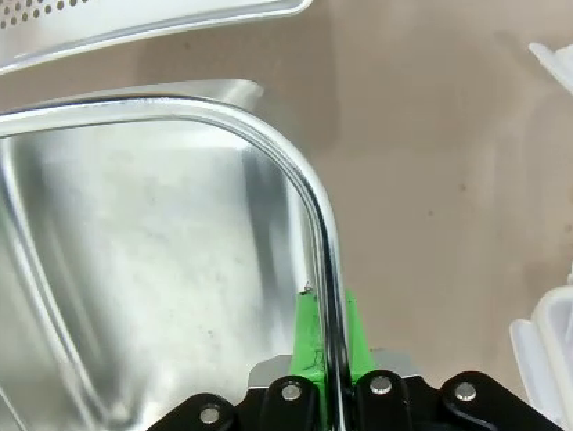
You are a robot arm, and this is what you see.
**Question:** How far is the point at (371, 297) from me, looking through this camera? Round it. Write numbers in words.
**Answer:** Thirty-three centimetres.

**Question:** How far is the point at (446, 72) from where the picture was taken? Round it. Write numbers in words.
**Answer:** Twenty-eight centimetres.

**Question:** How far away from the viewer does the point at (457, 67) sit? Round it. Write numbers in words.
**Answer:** Twenty-eight centimetres.

